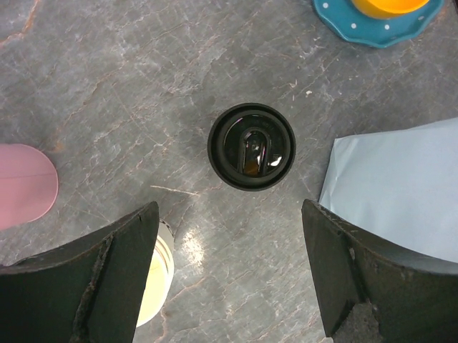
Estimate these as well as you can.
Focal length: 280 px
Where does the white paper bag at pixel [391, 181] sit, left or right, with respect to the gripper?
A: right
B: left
A

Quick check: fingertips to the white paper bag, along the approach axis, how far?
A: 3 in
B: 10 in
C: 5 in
A

